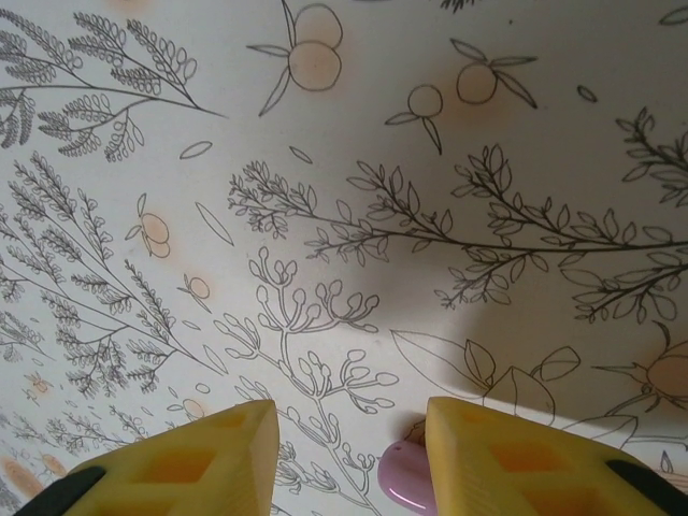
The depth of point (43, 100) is eleven centimetres.
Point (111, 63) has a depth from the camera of ten centimetres.
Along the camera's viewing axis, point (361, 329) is ten centimetres out.
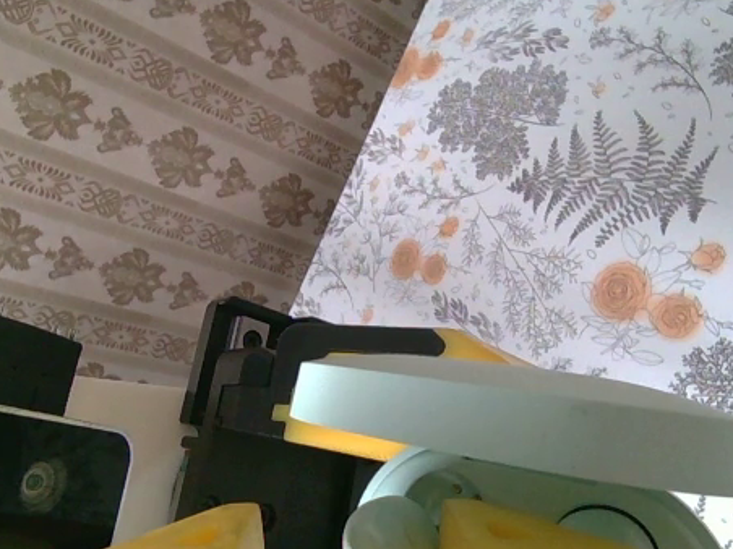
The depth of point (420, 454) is eleven centimetres.
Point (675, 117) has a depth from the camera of forty-three centimetres.
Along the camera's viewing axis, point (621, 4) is forty-nine centimetres out.
